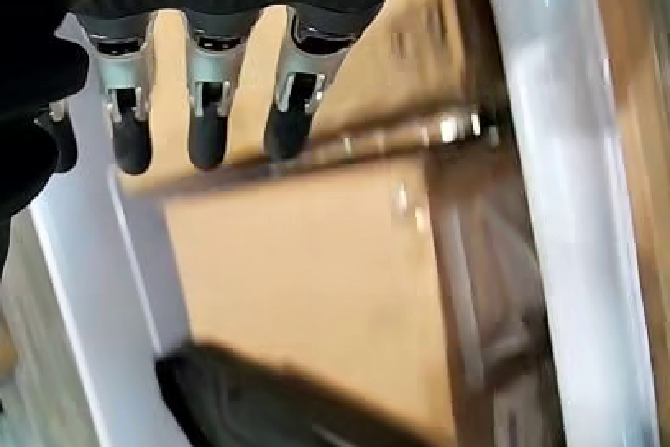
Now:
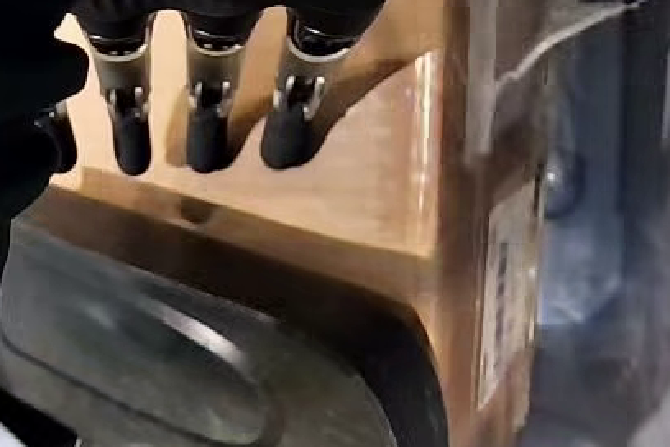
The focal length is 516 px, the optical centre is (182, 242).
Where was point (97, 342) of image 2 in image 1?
out of view
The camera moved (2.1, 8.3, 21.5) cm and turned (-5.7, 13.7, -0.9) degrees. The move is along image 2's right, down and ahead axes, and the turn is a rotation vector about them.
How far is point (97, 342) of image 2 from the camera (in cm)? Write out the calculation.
In image 1: out of view, so can't triangulate
Depth ≈ 22.7 cm
